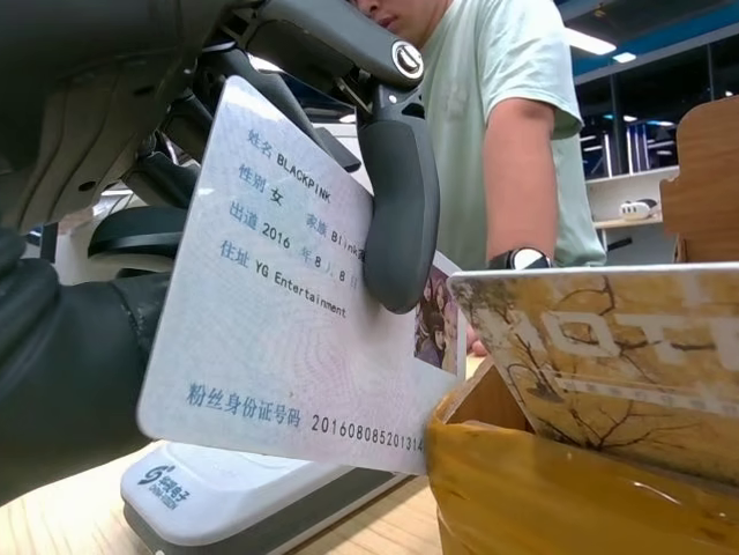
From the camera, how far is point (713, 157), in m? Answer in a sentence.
Point (713, 157) sits 0.165 m from the camera.
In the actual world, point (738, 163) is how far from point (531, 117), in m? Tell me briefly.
Straight-line distance, point (738, 163) to point (531, 117): 0.483 m.
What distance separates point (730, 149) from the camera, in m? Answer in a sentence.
From where the picture was taken, point (730, 149) is about 0.161 m away.
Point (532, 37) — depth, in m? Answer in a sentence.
Point (532, 37) has a depth from the camera of 0.643 m.
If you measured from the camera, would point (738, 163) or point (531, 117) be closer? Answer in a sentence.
Looking at point (738, 163) and point (531, 117), the camera sits closer to point (738, 163).
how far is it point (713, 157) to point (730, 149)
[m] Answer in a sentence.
Measured point to point, point (713, 157) and point (730, 149) are 0.005 m apart.
